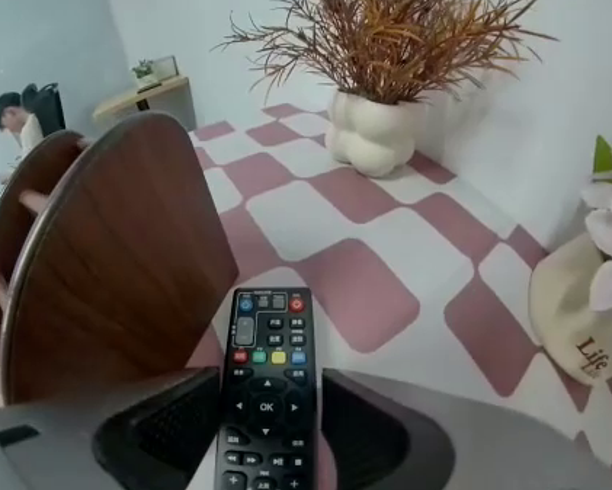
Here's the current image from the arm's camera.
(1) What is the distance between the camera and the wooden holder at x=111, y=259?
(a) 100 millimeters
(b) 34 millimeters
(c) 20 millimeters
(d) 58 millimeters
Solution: d
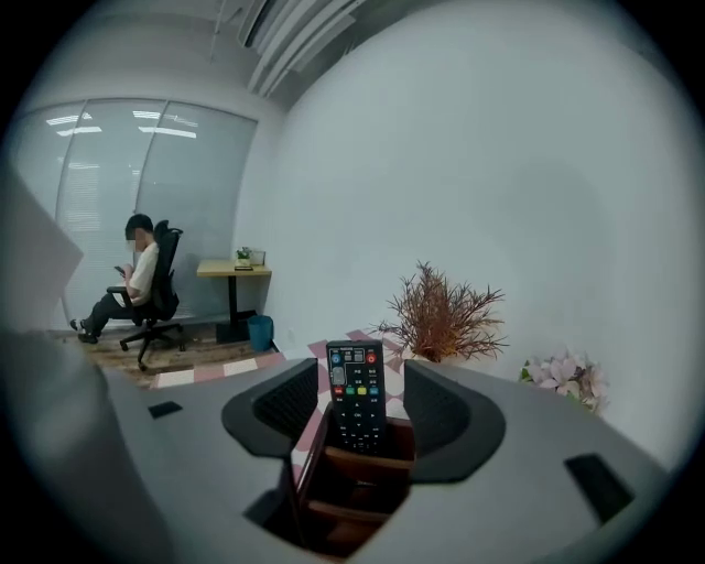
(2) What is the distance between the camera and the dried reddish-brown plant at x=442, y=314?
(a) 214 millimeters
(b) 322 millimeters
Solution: b
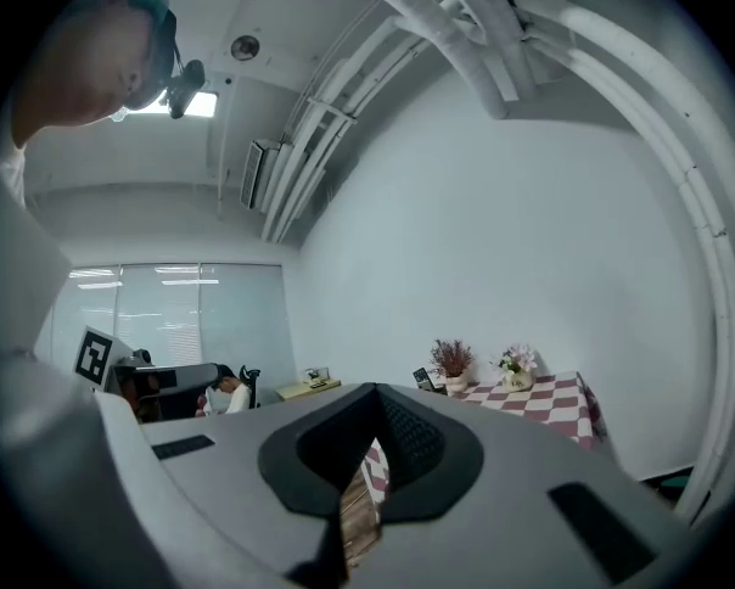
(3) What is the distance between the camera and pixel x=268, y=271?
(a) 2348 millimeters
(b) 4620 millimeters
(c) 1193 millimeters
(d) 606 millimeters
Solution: a
